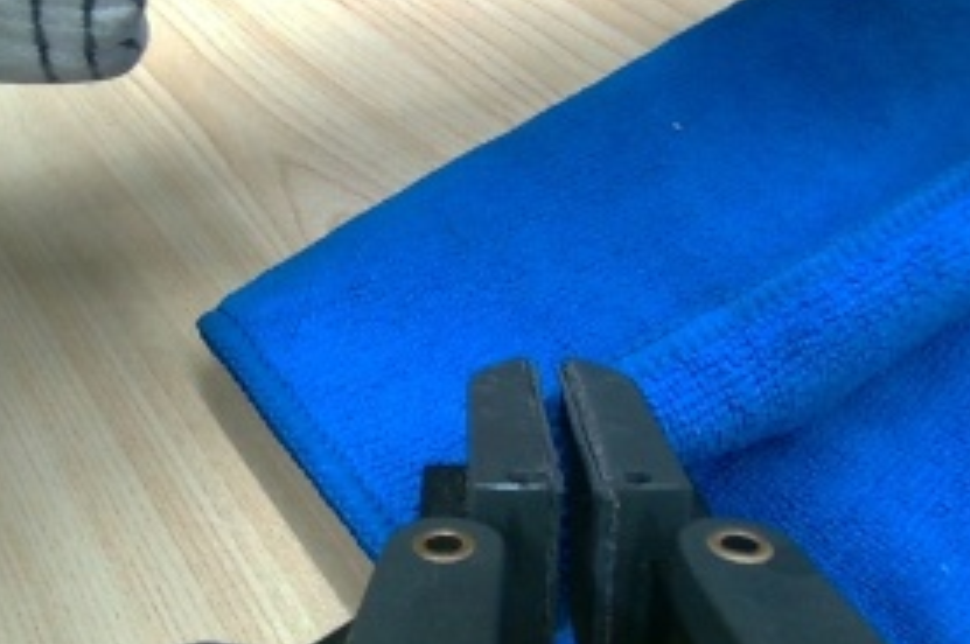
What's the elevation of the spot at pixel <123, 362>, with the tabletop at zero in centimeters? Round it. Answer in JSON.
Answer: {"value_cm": 0}
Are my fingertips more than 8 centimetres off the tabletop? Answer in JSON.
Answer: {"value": false}
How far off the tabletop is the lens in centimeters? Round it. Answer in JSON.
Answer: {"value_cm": 15}
